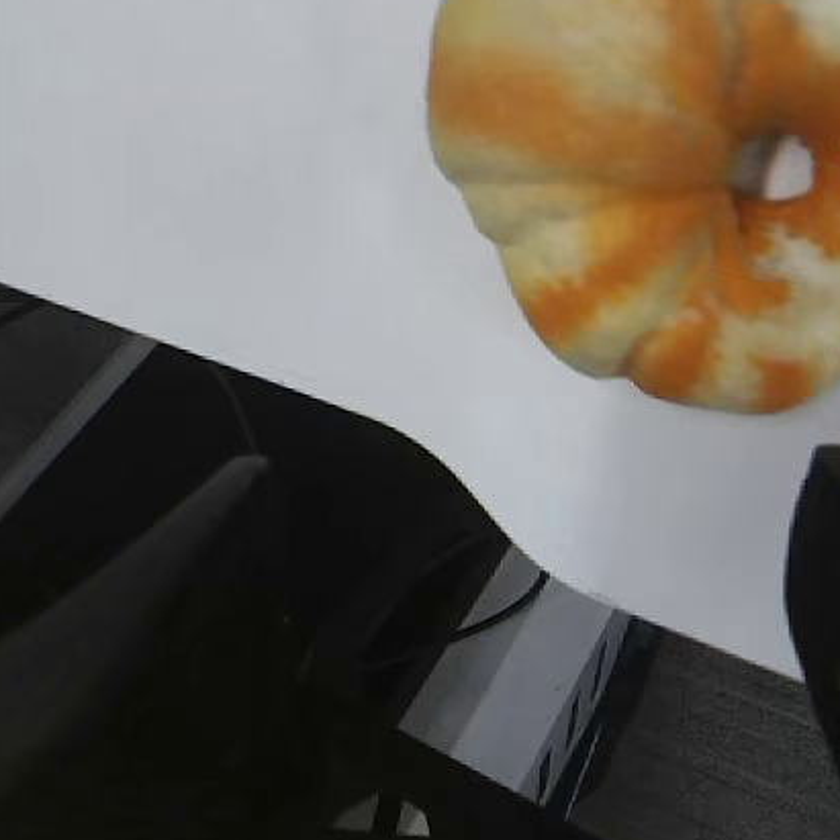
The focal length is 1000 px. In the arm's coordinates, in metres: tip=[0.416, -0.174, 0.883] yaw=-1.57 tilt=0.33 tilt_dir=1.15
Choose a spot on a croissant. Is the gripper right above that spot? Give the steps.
Croissant: at (697, 119)
Going straight down, the gripper lands at: (636, 375)
Gap right in the image ~ 0.009 m
Gap up in the image ~ 0.045 m
Image right, in the arm's axes = (cos(yaw), sin(yaw)) = (cos(-1.57), sin(-1.57)) = (0.001, -1.000)
Image up, in the arm's axes = (-sin(yaw), cos(yaw)) = (1.000, 0.001)
Move = gap right * image right + gap up * image up = 0.009 * (0.001, -1.000) + 0.045 * (1.000, 0.001) = (0.045, -0.009) m
Target = tip + move = (0.416, -0.174) + (0.045, -0.009) = (0.461, -0.183) m
Distance to move = sqrt(0.045**2 + (-0.009)**2) = 0.046 m
Lined up (within 0.02 m)? 0.046 >= 0.02, so no
